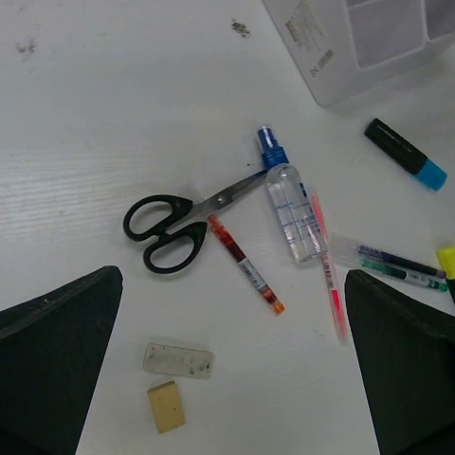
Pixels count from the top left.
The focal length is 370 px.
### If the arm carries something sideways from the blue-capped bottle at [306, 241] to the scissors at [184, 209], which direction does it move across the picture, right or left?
Left

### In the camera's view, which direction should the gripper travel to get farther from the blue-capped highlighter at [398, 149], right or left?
Left

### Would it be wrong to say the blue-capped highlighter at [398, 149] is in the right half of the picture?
No

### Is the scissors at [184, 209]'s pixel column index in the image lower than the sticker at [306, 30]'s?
Yes

